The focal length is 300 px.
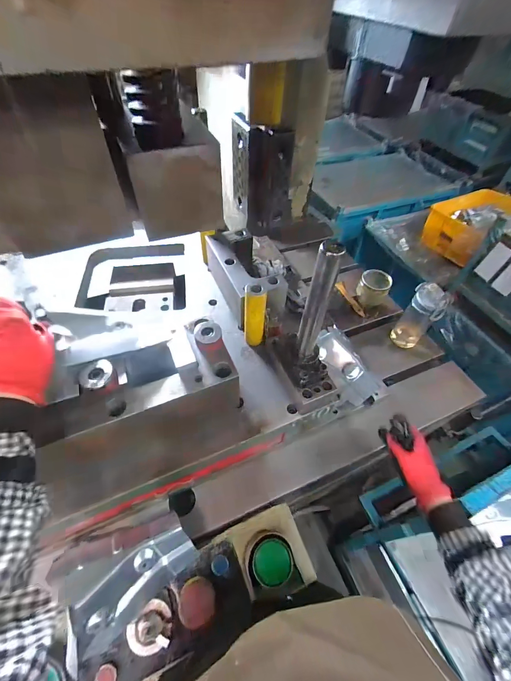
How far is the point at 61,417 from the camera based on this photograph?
404 mm

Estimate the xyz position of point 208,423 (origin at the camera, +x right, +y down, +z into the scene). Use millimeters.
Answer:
(-89, 159, 564)

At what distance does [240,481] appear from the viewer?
0.612 meters

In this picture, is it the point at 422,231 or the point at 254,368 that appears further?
the point at 422,231

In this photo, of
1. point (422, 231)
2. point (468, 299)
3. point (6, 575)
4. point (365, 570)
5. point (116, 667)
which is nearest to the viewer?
point (6, 575)

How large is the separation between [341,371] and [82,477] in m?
0.532

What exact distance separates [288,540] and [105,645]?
31.6 cm

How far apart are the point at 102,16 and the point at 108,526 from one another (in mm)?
657

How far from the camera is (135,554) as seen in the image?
0.463 metres

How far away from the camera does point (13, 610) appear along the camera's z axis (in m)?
0.225

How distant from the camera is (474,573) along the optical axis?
0.355 m

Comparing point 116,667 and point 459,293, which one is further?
point 459,293

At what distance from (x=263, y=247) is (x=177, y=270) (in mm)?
317

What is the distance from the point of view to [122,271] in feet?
2.684

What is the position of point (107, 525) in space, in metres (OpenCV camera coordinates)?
(-0.263, 0.327, 0.524)

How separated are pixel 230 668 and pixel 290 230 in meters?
1.166

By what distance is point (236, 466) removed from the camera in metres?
0.562

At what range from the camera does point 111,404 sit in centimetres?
41.8

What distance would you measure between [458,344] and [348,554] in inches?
47.35

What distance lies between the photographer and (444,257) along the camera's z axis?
5.918 ft

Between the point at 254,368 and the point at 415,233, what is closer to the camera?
the point at 254,368

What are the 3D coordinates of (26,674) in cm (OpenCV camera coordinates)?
(-14.6, 21.4, 18.9)

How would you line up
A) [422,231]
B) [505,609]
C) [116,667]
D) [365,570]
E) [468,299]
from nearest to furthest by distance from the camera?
[505,609], [116,667], [365,570], [468,299], [422,231]
